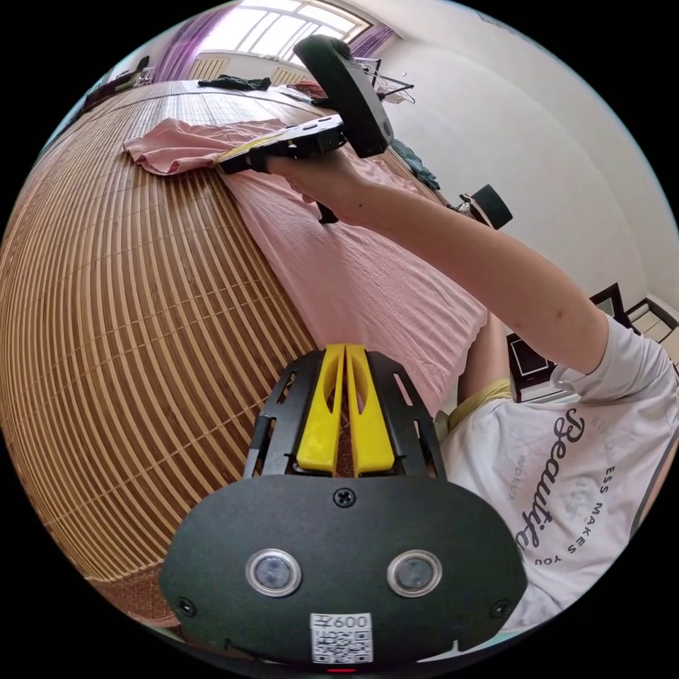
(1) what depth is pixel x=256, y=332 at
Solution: 21.1cm
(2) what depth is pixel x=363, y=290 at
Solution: 30.9cm
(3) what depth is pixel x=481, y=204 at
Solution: 180.4cm
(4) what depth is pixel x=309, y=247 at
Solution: 27.6cm
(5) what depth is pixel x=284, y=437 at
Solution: 6.9cm
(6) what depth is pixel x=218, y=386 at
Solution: 17.2cm
